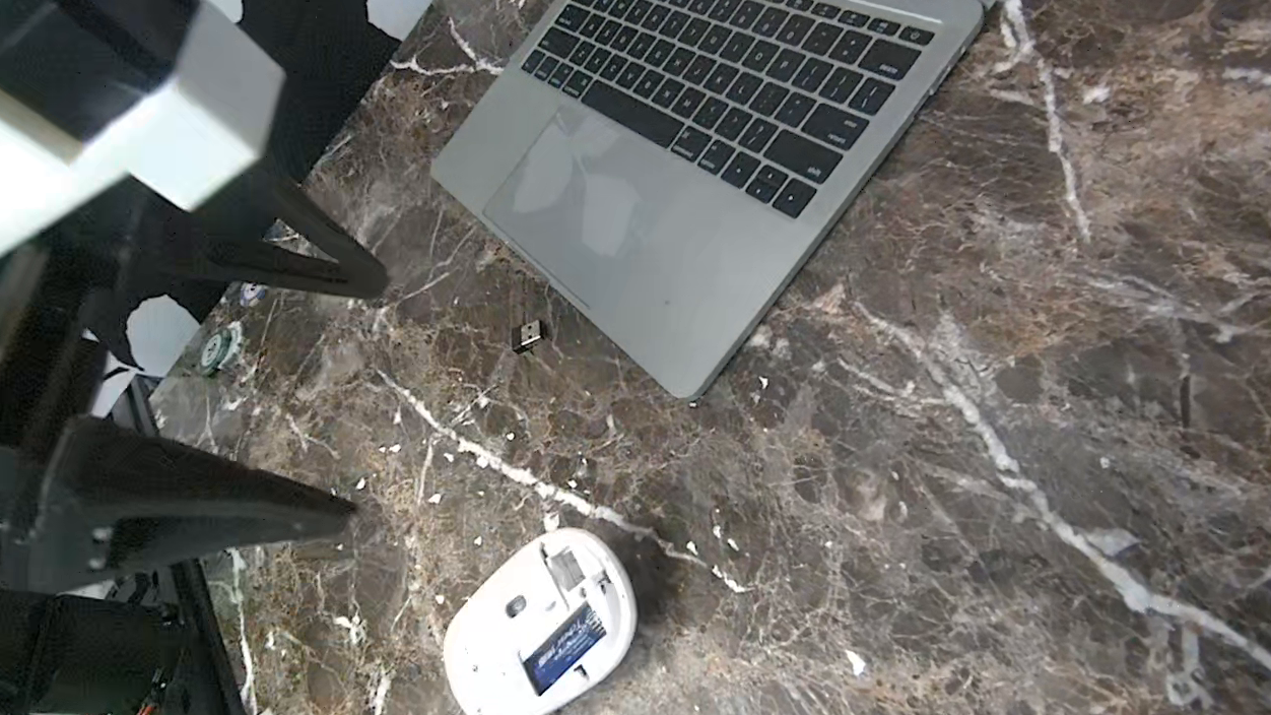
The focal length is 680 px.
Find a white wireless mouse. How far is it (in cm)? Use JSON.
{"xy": [543, 631], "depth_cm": 27.5}
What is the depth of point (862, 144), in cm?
30.8
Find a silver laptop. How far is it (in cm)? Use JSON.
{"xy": [752, 34], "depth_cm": 37.1}
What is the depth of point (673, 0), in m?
0.42
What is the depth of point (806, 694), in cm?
24.7
